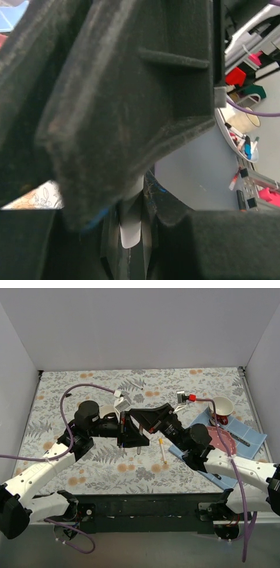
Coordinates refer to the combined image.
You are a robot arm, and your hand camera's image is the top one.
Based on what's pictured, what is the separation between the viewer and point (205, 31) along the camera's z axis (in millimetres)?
86

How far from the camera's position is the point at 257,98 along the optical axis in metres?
2.514

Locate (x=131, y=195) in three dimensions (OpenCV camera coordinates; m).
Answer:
(-0.004, 0.025, 0.105)

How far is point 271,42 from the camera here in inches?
26.05

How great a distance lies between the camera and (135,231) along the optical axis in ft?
0.397

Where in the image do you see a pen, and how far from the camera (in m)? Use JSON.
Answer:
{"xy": [130, 226], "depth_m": 0.118}

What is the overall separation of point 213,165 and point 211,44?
2.250 feet

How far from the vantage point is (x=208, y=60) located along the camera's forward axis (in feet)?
0.290

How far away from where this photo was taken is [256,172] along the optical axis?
0.816 meters

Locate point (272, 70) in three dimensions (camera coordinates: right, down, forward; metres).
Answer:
(1.021, -0.538, 1.793)

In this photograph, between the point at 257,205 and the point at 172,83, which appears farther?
the point at 257,205

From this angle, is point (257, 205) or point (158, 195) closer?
point (158, 195)

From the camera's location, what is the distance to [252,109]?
263.9cm

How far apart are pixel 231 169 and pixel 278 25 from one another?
0.437 meters

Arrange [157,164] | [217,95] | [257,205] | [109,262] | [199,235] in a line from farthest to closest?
[257,205] > [157,164] > [217,95] > [109,262] > [199,235]

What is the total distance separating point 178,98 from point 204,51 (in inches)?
0.79

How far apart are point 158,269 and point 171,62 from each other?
0.059 meters

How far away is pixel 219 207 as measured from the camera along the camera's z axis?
2.110ft
